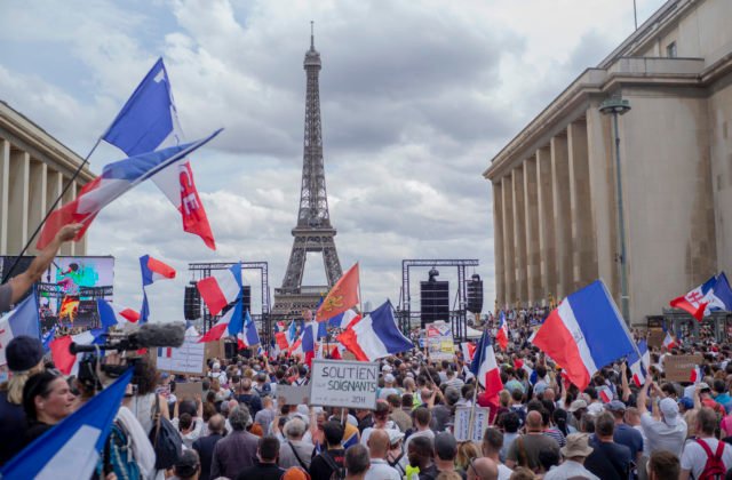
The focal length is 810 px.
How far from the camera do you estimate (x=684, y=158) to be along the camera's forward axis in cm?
4525

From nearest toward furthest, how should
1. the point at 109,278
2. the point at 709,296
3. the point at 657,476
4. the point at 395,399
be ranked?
the point at 657,476, the point at 395,399, the point at 709,296, the point at 109,278

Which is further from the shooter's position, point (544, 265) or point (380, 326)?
point (544, 265)

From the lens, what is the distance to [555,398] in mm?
12148

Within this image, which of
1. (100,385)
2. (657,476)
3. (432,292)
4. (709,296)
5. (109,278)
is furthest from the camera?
(109,278)

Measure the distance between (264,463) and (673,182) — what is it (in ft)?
139

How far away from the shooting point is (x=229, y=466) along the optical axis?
7.96m

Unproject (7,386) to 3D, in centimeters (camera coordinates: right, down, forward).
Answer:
(-219, 90, 496)

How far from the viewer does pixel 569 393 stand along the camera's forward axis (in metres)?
12.0

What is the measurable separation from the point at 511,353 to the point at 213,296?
10864 mm

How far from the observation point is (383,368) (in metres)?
17.5

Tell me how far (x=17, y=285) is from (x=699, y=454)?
5760 mm

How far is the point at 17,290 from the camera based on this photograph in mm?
4656

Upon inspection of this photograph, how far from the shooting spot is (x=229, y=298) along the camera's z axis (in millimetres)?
19172

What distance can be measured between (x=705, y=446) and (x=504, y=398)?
11.4ft

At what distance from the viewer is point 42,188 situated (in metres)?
57.2

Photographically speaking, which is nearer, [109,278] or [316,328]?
[316,328]

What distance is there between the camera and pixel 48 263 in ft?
15.6

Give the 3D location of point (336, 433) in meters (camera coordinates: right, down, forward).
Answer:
(-0.26, 1.72, 7.19)

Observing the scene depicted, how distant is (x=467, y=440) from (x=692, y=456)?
199 centimetres

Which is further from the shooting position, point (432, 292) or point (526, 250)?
point (526, 250)

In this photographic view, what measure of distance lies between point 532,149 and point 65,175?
117 ft

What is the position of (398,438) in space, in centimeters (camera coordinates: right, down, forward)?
(31, 190, 776)
